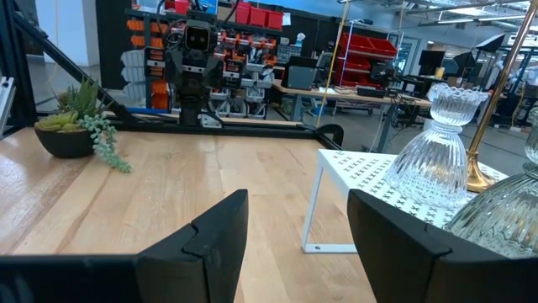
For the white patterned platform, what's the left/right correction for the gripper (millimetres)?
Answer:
76 to the right
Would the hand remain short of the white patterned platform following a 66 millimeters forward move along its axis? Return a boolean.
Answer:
true
